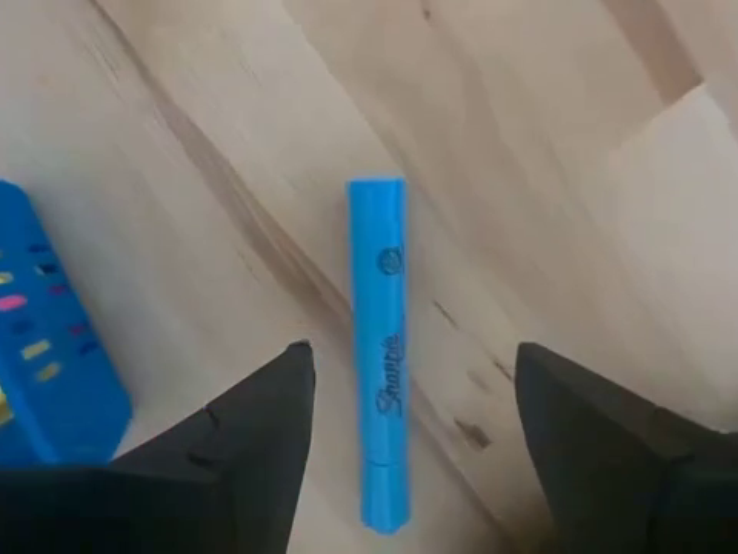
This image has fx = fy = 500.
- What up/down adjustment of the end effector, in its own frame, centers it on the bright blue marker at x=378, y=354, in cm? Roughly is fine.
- 2 centimeters down.
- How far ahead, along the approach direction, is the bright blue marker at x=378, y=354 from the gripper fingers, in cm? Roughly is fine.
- Roughly 4 centimeters.
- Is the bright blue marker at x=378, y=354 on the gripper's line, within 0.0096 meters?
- no
